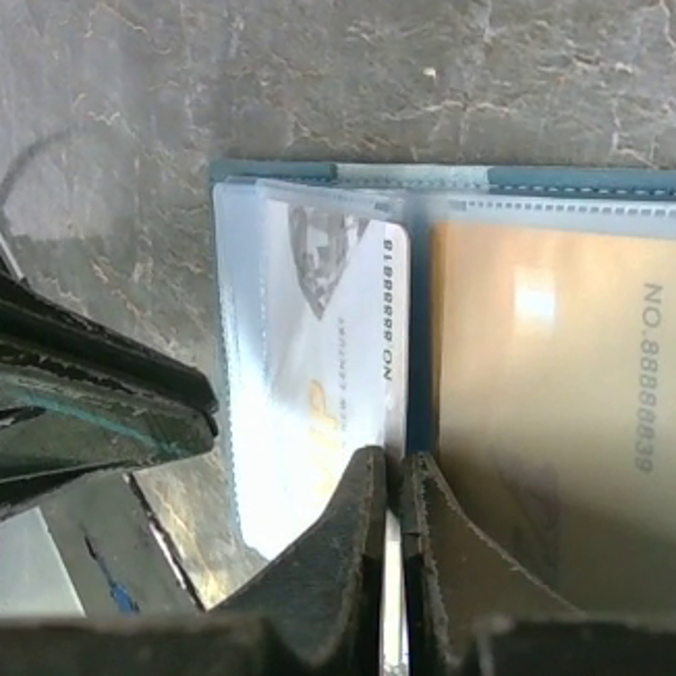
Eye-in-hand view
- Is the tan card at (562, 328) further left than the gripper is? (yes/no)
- no
